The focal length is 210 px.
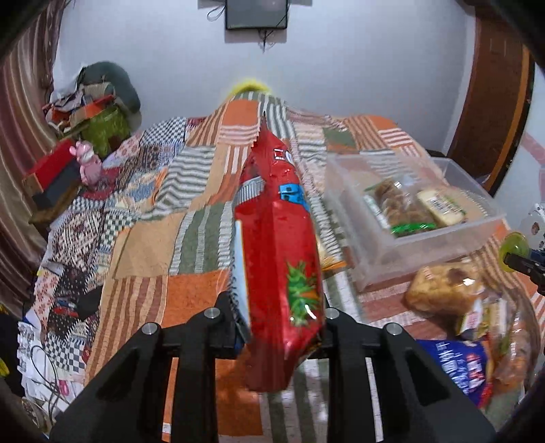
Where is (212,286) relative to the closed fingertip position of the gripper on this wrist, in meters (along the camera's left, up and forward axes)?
(0.069, -0.040, 0.091)

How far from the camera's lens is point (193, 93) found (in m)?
1.23

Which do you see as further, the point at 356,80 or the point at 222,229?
the point at 356,80

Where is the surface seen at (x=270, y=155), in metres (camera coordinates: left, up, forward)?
(0.002, 0.032, 0.100)

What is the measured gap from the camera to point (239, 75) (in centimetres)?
119.1

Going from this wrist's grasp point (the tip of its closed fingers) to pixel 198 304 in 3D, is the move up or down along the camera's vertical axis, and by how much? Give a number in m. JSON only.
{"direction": "down", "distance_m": 0.058}

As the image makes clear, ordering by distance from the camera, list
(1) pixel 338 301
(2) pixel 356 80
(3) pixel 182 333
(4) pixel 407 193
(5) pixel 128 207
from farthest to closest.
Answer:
1. (2) pixel 356 80
2. (5) pixel 128 207
3. (4) pixel 407 193
4. (1) pixel 338 301
5. (3) pixel 182 333

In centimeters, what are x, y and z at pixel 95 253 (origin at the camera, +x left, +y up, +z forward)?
(48.0, -9.0, 40.6)

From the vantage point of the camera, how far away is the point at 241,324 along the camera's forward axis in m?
0.07

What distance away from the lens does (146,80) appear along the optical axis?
105.8 cm

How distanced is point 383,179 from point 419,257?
0.15m

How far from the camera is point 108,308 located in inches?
8.36

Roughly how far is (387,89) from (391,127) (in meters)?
1.12

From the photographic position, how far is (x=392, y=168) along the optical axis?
0.899ft

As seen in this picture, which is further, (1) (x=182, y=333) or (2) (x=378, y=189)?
(2) (x=378, y=189)

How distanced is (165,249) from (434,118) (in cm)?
238.2

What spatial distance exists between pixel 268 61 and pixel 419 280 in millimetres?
1514

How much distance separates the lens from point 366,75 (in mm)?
1216

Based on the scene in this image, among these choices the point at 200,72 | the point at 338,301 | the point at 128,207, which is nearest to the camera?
the point at 338,301

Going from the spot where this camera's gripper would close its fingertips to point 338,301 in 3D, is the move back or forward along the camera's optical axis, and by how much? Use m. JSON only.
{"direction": "forward", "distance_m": 0.064}

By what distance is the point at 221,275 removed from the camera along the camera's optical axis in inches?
9.01

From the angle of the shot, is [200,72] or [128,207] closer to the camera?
[128,207]

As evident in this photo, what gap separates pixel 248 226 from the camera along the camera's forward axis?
85 mm

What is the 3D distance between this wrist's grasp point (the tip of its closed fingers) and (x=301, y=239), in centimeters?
6.0

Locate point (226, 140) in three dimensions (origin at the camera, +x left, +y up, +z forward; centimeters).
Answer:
(13.2, 22.3, 54.6)

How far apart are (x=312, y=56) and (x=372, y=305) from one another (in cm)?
155.8

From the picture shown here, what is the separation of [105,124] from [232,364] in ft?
5.01
